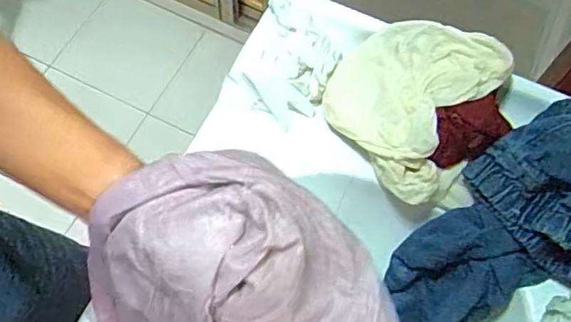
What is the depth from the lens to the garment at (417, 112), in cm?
52.4
